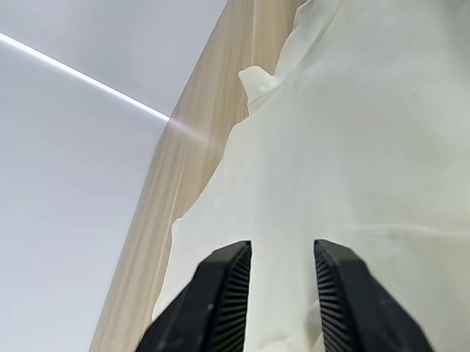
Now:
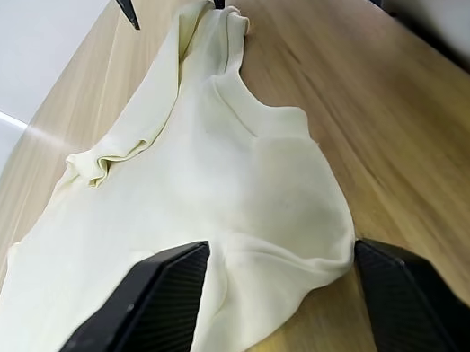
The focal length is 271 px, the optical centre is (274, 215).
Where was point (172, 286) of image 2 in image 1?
on the gripper
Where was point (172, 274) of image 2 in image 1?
on the gripper
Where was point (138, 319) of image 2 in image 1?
on the gripper
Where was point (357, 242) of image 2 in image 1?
on the gripper
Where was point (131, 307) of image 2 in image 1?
on the gripper
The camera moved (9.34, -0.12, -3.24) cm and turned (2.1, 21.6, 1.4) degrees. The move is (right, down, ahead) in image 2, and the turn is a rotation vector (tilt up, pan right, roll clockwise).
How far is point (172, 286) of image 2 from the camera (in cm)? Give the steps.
Match in image 1: it moves with the camera, so can't triangulate
Depth by eye ≈ 7.1 cm
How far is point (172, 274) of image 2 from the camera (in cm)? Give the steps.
Match in image 1: it moves with the camera, so can't triangulate
Depth by eye ≈ 7.2 cm
